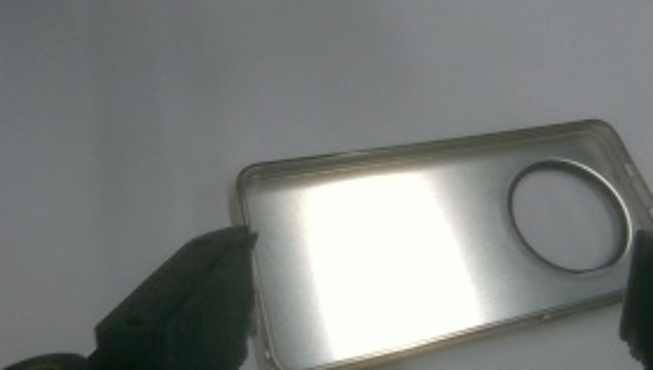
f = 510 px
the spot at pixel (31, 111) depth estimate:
20.0 centimeters
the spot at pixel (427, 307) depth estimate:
17.6 centimeters
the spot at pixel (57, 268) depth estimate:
17.1 centimeters
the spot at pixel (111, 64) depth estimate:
21.5 centimeters
